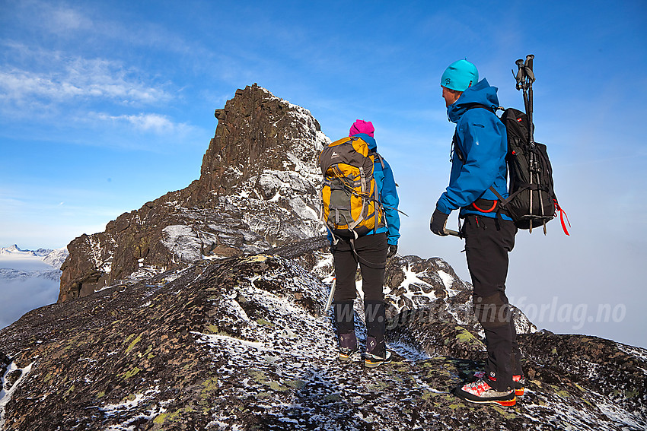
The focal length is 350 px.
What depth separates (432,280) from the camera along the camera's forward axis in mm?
53656

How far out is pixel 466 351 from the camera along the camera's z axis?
7.57m

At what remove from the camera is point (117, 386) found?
4.89m

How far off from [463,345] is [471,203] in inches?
175

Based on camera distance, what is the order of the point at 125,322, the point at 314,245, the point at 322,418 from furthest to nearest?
1. the point at 314,245
2. the point at 125,322
3. the point at 322,418

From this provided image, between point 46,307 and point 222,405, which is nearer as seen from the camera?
point 222,405

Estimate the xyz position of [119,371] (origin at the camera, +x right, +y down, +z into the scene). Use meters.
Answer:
(-3.08, 2.36, 5.32)

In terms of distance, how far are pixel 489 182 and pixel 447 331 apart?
17.5 feet

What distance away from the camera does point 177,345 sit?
5.37 meters

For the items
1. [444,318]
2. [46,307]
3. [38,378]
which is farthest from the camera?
[46,307]

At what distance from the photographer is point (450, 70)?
17.3 ft

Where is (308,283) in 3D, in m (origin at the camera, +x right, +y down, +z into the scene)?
(-0.39, 1.78, 9.12)

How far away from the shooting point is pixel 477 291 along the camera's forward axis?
478 centimetres

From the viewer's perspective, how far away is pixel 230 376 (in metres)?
4.66

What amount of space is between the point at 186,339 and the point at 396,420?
10.9 ft

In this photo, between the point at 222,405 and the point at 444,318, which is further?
the point at 444,318

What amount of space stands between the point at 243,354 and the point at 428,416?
2.79m

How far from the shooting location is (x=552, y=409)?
4.40 m

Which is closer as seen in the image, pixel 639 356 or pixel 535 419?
pixel 535 419

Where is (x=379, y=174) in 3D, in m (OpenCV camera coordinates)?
(1.03, -0.76, 6.46)

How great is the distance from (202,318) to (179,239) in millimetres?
63743

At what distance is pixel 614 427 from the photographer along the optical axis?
430 centimetres

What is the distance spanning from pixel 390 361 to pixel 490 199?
335 cm
